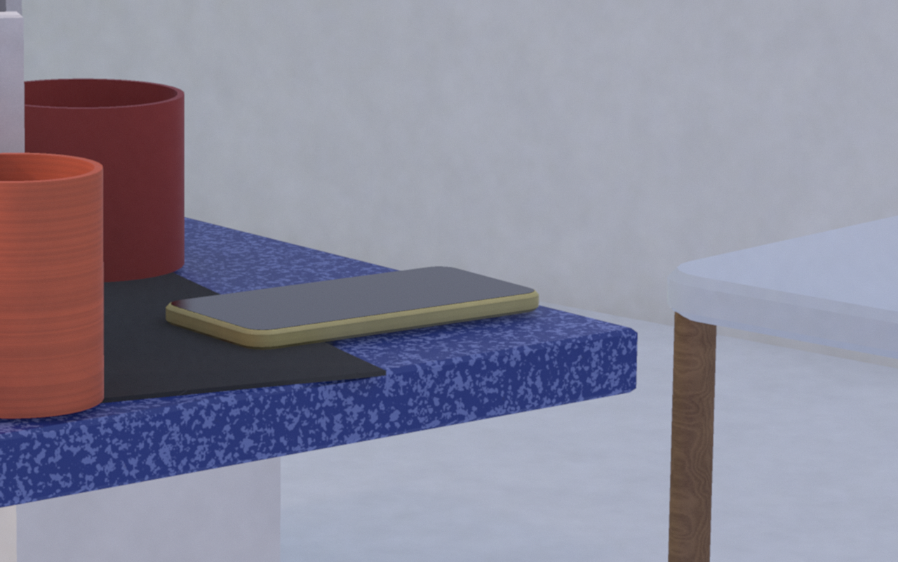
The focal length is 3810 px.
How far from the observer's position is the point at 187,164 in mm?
5050

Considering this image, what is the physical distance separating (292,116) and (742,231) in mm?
730

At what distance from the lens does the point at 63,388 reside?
1428 millimetres

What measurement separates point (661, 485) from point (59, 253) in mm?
2408

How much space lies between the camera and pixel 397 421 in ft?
5.01

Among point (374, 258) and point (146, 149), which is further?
point (374, 258)

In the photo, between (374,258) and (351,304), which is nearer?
(351,304)

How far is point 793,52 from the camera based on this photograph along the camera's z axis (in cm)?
436.6

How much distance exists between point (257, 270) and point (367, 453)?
219.1 cm

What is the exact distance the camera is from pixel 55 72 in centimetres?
519.6

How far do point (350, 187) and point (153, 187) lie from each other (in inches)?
125.13

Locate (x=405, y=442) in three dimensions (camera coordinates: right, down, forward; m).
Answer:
(-0.045, 0.168, 3.949)

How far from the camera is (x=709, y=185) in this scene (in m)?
4.47

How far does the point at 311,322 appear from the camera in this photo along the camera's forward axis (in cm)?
156.0

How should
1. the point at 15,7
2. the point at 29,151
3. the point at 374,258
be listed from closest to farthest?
the point at 15,7 → the point at 29,151 → the point at 374,258

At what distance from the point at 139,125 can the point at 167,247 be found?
0.06 metres

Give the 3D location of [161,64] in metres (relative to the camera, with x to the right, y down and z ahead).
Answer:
(-0.383, -0.288, 5.057)

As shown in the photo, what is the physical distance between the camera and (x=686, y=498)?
2509 millimetres

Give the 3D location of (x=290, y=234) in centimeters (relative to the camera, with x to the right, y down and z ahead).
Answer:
(-20.5, -6.0, 494.1)

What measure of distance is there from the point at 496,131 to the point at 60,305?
327.3 cm

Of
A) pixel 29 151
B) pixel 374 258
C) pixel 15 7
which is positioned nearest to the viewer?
pixel 15 7

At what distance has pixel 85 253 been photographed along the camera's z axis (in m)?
1.43

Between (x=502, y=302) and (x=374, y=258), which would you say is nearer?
(x=502, y=302)
